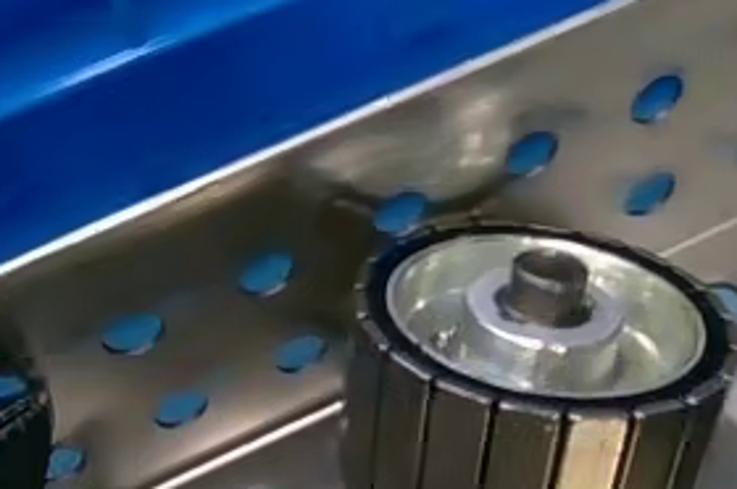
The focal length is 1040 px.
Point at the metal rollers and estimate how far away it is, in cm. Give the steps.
Position in the image: (538, 403)
Edge pixels: (346, 384), (708, 439)
Apparent size = sqrt((708 - 346)^2 + (439 - 384)^2) = 366 px
Real size: about 3.2 cm
Distance from the camera = focal length * real size / apparent size = 1040 * 3.2 / 366 = 9.1 cm
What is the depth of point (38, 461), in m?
0.099
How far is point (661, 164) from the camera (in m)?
0.114
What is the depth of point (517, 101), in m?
0.101
